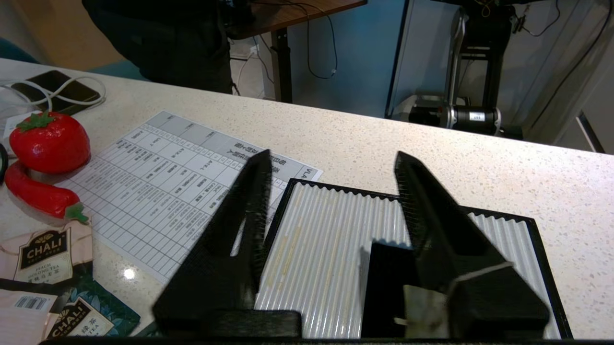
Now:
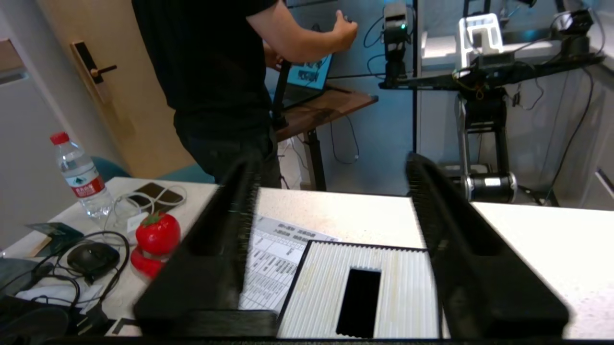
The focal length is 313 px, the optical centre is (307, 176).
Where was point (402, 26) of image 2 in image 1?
out of view
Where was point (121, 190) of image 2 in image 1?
[8, 77]
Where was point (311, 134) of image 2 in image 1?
[280, 38]
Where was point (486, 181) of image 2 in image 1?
[471, 115]
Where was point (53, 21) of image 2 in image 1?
out of view
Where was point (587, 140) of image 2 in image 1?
[578, 81]
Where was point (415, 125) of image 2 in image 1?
[400, 43]
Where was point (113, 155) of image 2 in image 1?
[23, 37]
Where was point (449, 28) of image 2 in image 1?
out of view
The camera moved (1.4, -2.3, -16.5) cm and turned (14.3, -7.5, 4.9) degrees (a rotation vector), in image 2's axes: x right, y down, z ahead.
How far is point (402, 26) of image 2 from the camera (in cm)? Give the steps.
Same point in image 1: out of view, so can't triangulate
Depth ≈ 101.4 cm
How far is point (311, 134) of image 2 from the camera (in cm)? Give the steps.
Same point in image 1: (280, 38)
Lens distortion: small
Without the rotation = (280, 38) rotated by (-14.3, 7.5, -4.9) degrees = (314, 125)
Shift in y = 125 − 134 = -9 px, too small to triangulate
Depth ≈ 148.1 cm
